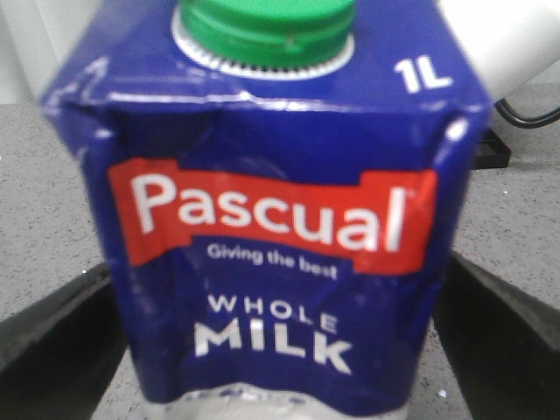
How much farther into the scene does the spot at (541,241) lie than the spot at (83,376)? (Unit: cm) Leave out the unit. 22.1
What's the z-distance of the spot at (507,403) from the camera? (Unit: cm) Leave out the unit. 7.8
Where along the depth axis is the spot at (457,377), counting from the camera? (Unit: cm) Leave out the unit. 9.3
How far apart, point to point, are the spot at (541,241) and the spot at (507,403)? (Unit: cm) Leave out the unit. 26.6
